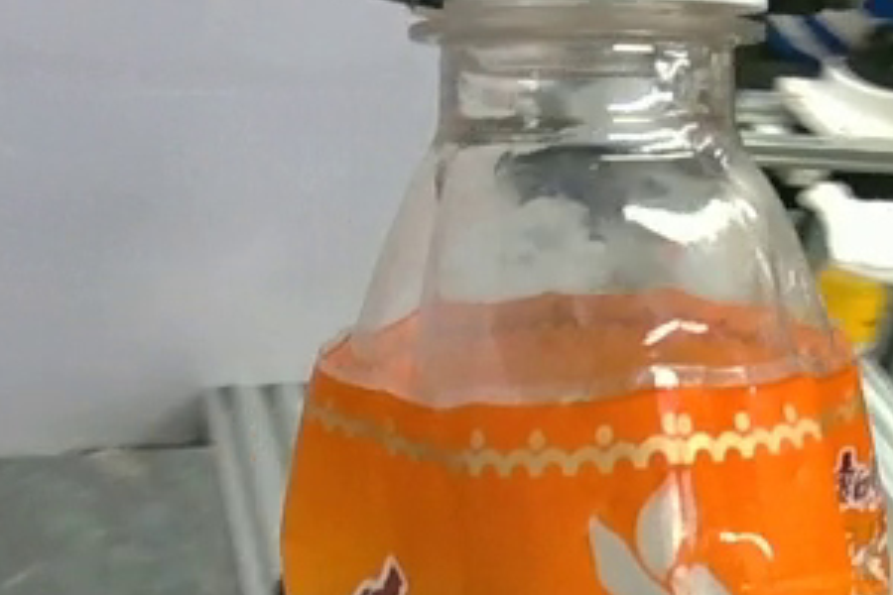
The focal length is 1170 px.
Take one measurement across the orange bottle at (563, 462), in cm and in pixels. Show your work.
Actual size: about 5.3 cm
Edge pixels: (296, 462), (870, 462)
Size in the image = 870 - 296 = 574 px
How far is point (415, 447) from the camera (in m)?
0.096
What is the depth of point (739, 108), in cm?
146.0
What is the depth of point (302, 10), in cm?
67.2
